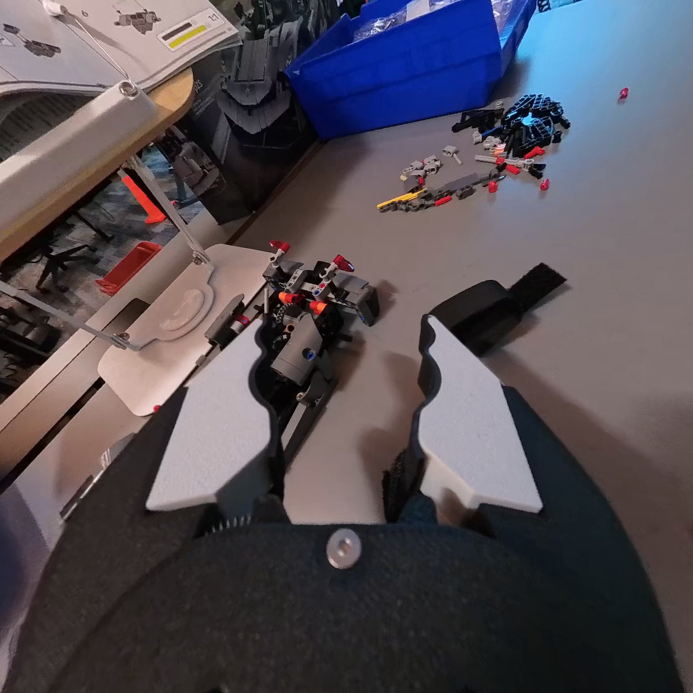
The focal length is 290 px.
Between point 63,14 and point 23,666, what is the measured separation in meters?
0.383

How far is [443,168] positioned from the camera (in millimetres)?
327

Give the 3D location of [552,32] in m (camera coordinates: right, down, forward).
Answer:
(0.290, -0.441, 0.408)

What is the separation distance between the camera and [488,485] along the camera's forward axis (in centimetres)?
6.2

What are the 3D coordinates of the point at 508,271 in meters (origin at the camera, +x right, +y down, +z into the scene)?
(0.124, -0.057, 0.223)

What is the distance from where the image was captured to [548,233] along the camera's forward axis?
22.9 centimetres

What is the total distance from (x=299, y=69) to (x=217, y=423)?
0.542 meters

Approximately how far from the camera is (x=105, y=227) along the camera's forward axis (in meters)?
3.475

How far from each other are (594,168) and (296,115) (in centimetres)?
42.5

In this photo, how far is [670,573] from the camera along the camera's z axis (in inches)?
4.62

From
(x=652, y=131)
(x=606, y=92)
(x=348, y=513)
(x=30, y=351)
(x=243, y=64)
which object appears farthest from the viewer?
(x=30, y=351)

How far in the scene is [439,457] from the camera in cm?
6.8

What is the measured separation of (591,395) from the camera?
0.160m

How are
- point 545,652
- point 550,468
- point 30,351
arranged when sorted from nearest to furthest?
1. point 545,652
2. point 550,468
3. point 30,351

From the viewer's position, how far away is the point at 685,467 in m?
0.132

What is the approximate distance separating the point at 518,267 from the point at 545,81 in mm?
304

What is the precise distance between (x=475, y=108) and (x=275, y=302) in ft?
1.201

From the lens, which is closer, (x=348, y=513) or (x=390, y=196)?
(x=348, y=513)

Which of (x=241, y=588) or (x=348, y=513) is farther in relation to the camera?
(x=348, y=513)

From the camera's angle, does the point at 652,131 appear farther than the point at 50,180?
Yes

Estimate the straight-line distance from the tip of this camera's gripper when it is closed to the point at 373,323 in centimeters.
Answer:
9.4

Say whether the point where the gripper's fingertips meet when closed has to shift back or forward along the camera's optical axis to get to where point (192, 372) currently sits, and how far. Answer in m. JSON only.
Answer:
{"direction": "forward", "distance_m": 0.140}

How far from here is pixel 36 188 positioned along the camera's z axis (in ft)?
0.648

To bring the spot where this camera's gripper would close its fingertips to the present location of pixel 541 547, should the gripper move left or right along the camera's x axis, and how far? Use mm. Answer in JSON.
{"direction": "right", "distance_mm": 35}

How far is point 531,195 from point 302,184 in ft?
1.021

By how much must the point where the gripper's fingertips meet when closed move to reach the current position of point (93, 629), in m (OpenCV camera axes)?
(-0.038, 0.058, -0.108)

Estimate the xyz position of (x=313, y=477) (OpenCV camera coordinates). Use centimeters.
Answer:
(-2.2, 8.6, 19.1)
